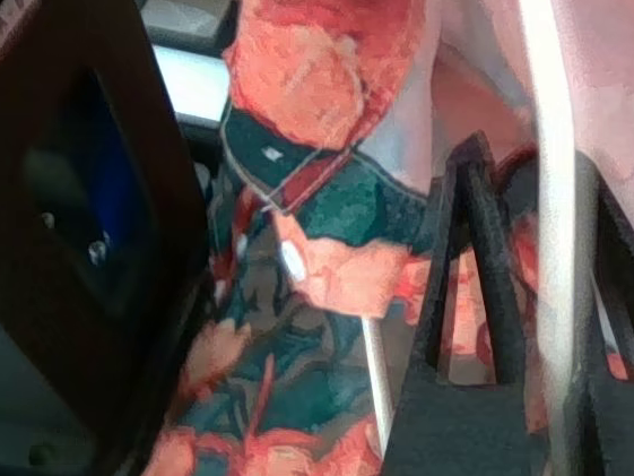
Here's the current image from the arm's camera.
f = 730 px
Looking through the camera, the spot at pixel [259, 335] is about 15.2 in away.
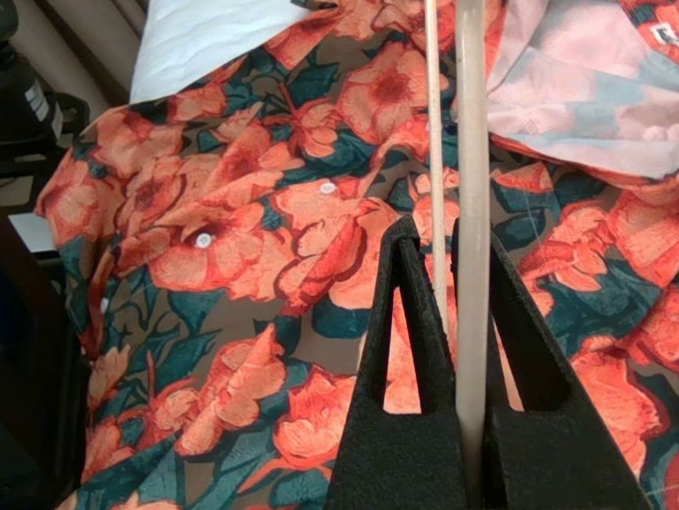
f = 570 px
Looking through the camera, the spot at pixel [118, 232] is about 21.7 in away.
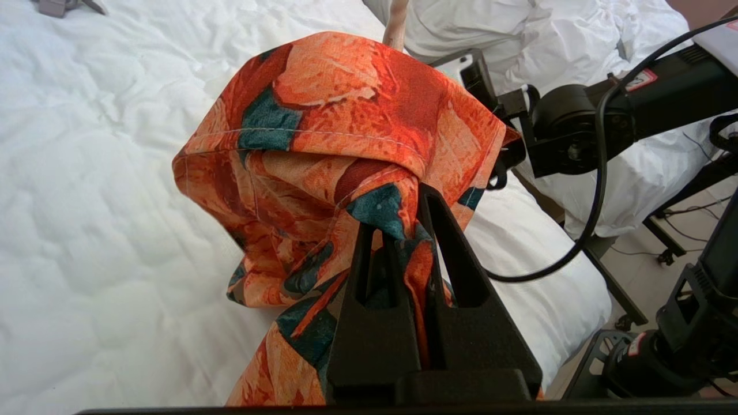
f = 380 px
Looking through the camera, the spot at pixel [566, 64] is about 37.8 in away.
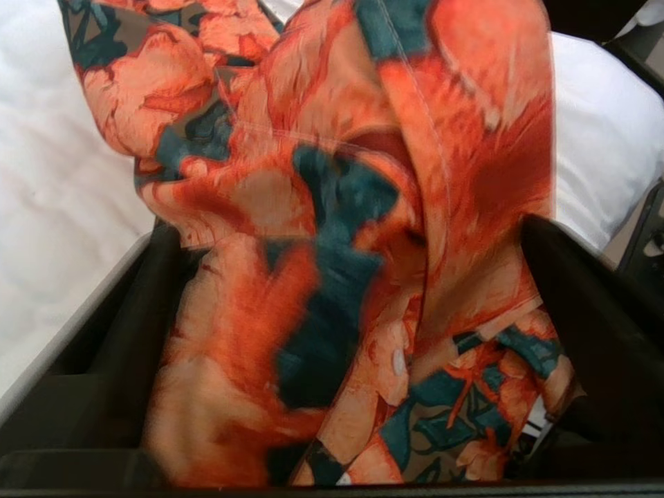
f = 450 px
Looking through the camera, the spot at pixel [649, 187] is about 19.4 in away.
